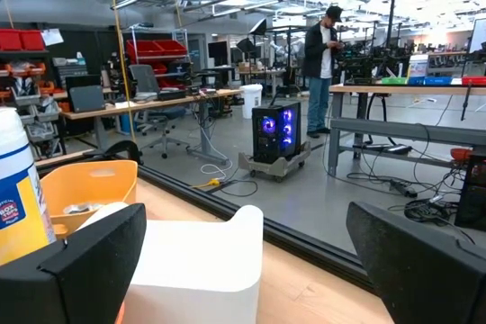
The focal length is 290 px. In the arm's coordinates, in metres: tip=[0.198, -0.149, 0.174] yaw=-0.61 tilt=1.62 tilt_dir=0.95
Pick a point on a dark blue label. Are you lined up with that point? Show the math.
Dark blue label: at (4, 203)
Where the gripper would land if it went straight down: below the picture
Gap right in the picture ≈ -0.133 m
Gap up in the picture ≈ 0.053 m
Picture right, in the arm's axes = (cos(yaw), sin(yaw)) = (cos(-0.61), sin(-0.61)) = (0.820, -0.573)
Picture up, in the arm's axes = (-sin(yaw), cos(yaw)) = (0.573, 0.820)
Move = gap right × picture right + gap up × picture up = -0.133 × (0.820, -0.573) + 0.053 × (0.573, 0.820) = (-0.079, 0.120) m
Goal = tip + move = (0.198, -0.149) + (-0.079, 0.120) = (0.119, -0.029) m
Distance to move = √((-0.079)² + 0.120²) = 0.144 m
Lined up (within 0.02 m)? 0.144 ≥ 0.02, so no
